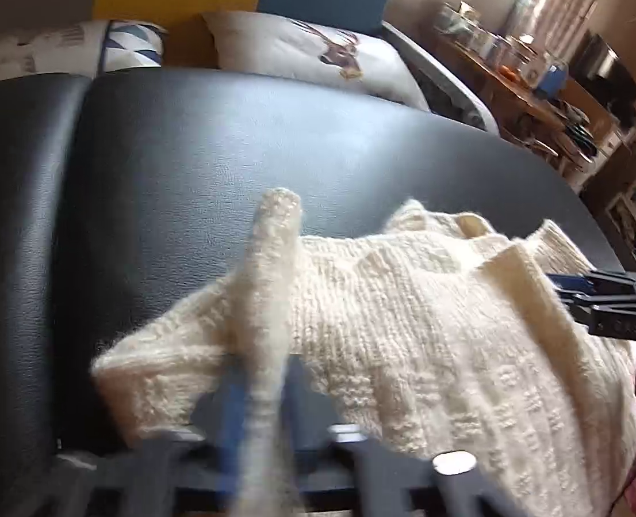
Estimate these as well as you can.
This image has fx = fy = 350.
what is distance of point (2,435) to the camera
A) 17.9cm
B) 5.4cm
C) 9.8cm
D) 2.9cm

C

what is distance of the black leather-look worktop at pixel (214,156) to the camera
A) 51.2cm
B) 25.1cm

B

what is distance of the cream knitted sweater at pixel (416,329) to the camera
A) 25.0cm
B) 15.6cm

B

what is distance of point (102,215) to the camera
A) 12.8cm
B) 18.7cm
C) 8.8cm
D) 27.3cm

B

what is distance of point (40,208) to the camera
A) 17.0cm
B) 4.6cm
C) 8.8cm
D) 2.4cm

A

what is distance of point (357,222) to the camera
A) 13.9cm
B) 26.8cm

B

